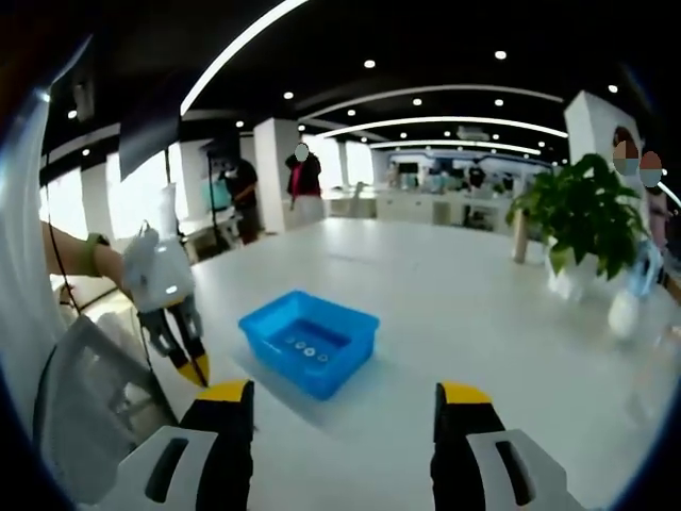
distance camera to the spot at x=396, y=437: 17.8 centimeters
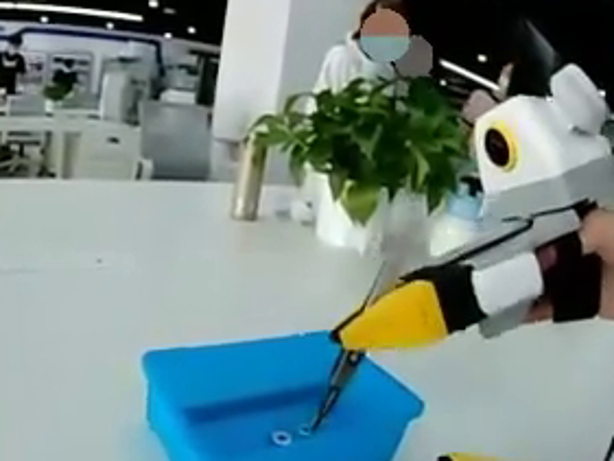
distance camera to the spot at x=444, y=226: 84.1 centimeters
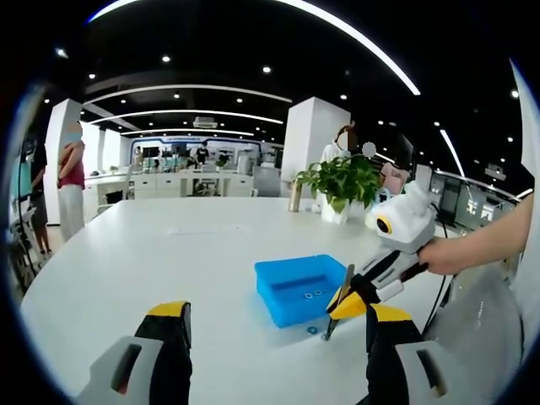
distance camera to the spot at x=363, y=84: 205.1 centimeters
